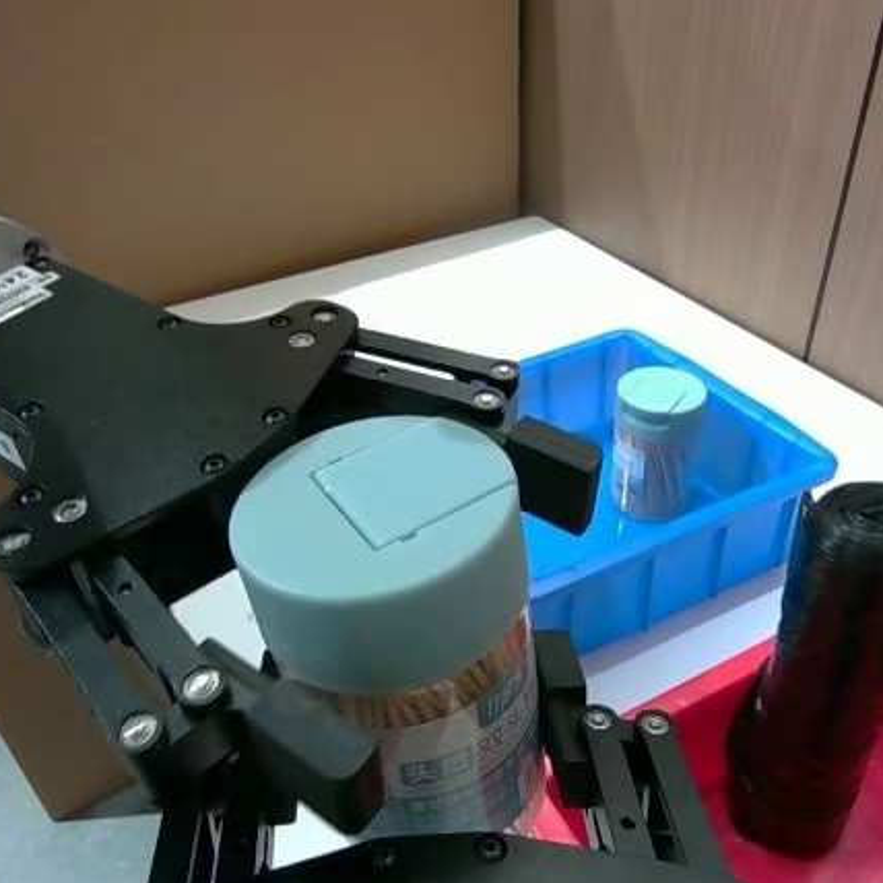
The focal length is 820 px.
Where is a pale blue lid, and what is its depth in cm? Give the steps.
Pixel: (378, 535)
Edge pixels: (250, 599), (518, 510)
Apparent span = √((518 − 250)² + (599 − 510)²) = 282 px
Real span ≈ 4.4 cm
Distance from the camera = focal length × real span / apparent span = 820 × 4.4 / 282 = 12.8 cm
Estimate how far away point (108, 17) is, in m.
0.634
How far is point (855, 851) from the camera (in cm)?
32.4
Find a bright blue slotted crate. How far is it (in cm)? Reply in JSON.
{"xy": [607, 582], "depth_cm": 38.4}
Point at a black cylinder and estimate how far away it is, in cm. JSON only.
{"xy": [869, 545], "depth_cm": 24.2}
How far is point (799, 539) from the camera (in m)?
0.261
